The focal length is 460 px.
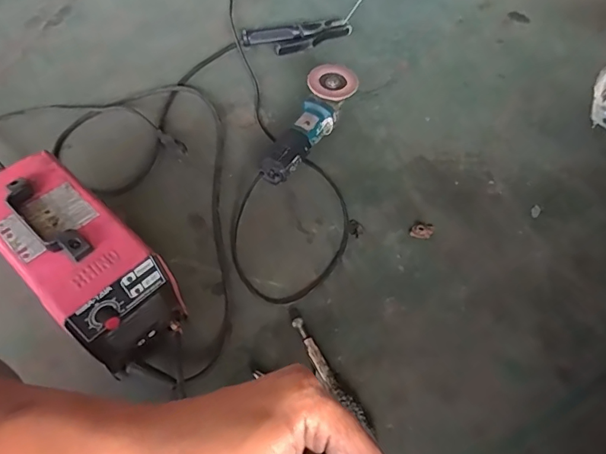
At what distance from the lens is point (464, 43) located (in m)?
1.135

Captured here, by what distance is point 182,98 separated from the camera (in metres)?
0.993

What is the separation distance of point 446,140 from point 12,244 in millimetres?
789

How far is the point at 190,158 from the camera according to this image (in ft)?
2.923

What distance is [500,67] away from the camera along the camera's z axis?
1.089m

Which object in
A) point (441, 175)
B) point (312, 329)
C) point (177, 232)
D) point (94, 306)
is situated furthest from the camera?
point (441, 175)

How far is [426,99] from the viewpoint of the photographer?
104.1cm

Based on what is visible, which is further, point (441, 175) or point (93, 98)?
point (93, 98)

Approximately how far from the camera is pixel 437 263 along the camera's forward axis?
80.3 cm

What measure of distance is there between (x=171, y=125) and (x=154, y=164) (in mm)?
97

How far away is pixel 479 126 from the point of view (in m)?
0.983

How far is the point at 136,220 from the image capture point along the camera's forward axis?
832 millimetres

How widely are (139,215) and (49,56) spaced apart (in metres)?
0.499

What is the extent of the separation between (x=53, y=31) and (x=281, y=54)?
1.883 ft

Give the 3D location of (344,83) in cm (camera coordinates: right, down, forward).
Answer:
(8.1, -28.0, 90.9)

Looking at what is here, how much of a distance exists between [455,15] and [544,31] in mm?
221

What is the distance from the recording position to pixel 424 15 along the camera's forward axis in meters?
1.194

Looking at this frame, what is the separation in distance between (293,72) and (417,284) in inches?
22.39

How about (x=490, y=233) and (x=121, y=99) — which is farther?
(x=121, y=99)

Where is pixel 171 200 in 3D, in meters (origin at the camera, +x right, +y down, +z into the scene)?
(-0.242, -0.048, 0.852)

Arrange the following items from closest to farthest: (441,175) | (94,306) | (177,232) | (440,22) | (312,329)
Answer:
(94,306) → (312,329) → (177,232) → (441,175) → (440,22)

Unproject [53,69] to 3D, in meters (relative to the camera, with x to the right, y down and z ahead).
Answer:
(-0.572, -0.361, 1.066)
